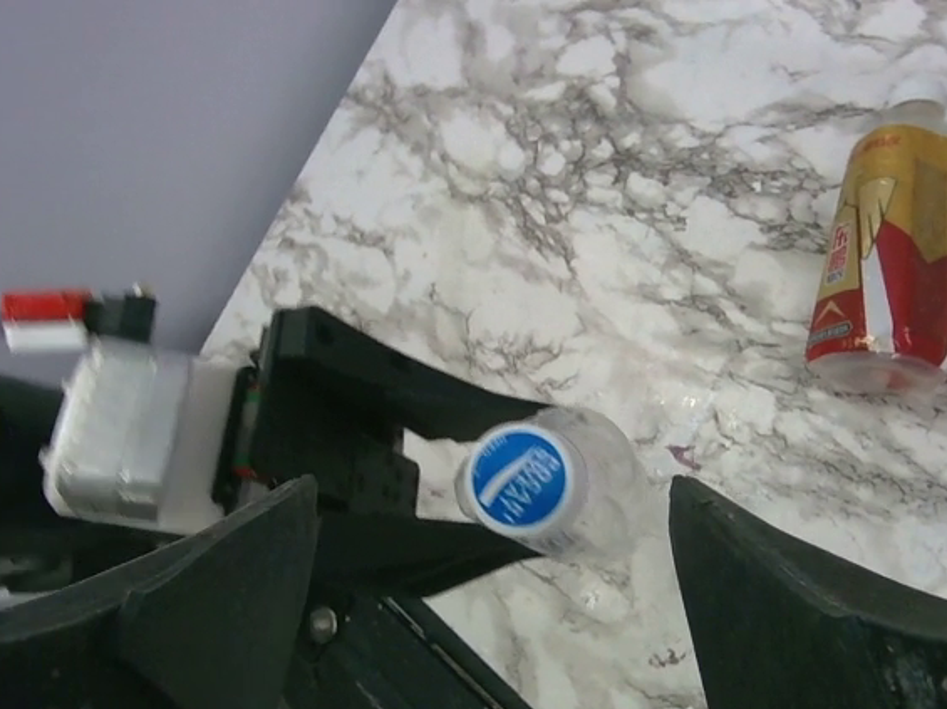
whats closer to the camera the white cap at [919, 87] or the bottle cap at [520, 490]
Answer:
That would be the bottle cap.
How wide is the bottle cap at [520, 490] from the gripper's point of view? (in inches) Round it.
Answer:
Somewhere near 1 in.
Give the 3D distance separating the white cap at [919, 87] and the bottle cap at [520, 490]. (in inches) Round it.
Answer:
The distance is about 17 in.
